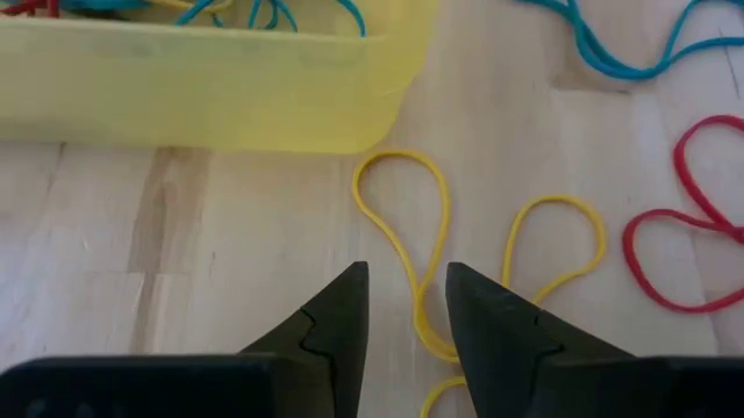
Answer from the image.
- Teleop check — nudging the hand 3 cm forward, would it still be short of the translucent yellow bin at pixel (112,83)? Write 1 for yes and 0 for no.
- 0
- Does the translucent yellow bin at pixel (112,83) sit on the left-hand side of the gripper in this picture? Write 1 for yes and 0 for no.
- 1
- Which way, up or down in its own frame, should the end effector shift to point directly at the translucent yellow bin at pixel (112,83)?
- up
